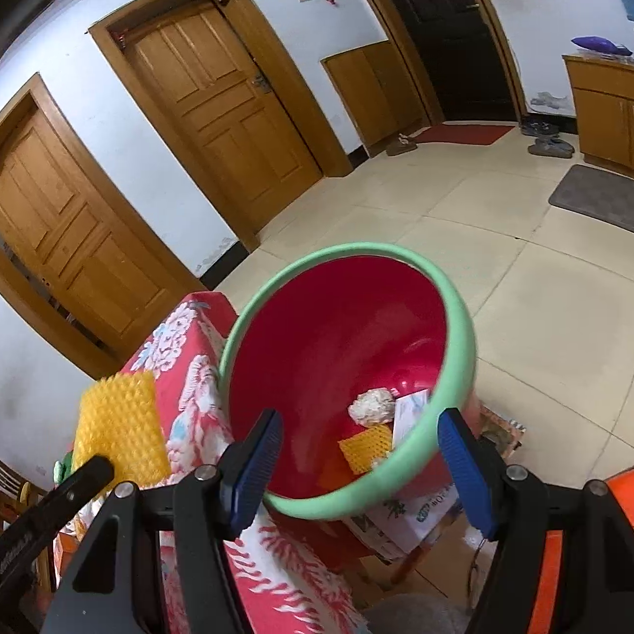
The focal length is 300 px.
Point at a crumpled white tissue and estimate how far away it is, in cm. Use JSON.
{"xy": [371, 407], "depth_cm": 41.9}
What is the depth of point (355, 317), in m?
0.355
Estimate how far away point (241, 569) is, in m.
0.131
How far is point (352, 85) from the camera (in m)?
1.619
